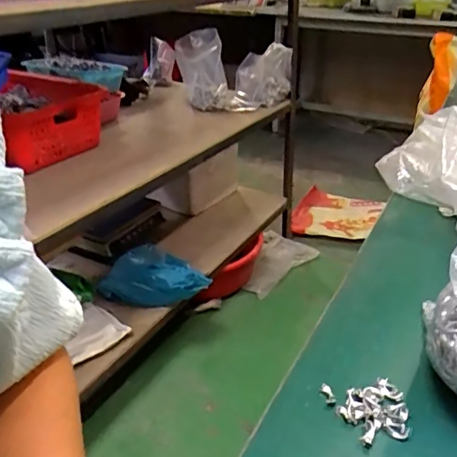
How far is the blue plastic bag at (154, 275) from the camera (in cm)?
134.7
